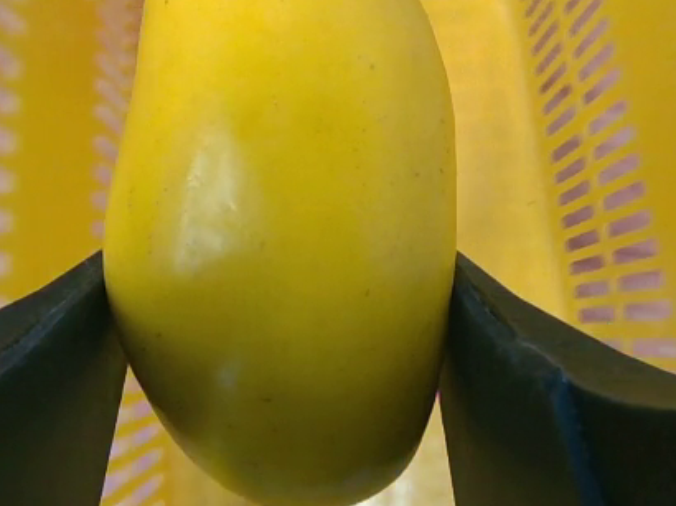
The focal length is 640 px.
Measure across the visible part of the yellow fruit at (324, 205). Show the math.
Real size ≈ 5.9 cm
Endpoints: (114, 176), (453, 224)
Apparent size = √((453 − 114)² + (224 − 176)²) = 342 px
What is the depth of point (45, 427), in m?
0.091
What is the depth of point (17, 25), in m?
0.252
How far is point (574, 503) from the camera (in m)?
0.065
